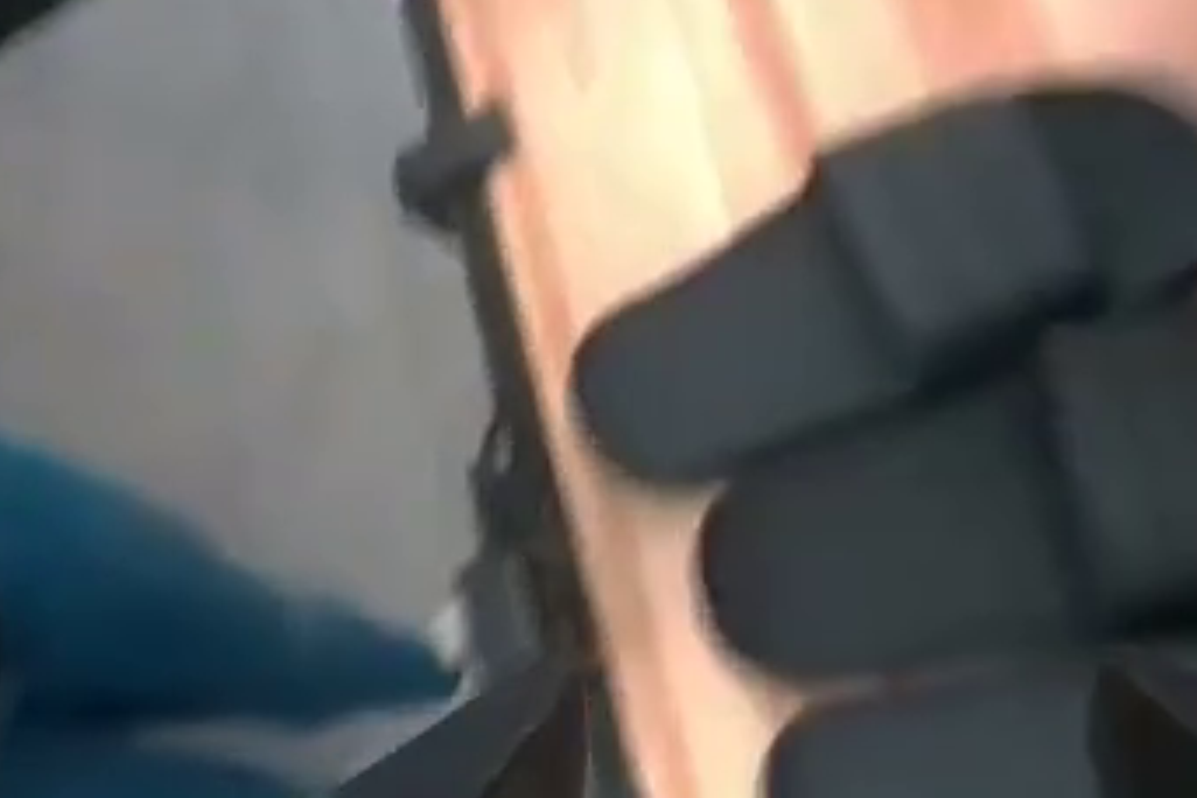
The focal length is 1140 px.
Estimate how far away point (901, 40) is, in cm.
43.7
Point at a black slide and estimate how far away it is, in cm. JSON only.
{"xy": [1023, 208], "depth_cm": 35.6}
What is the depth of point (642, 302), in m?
0.424
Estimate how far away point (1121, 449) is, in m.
0.321
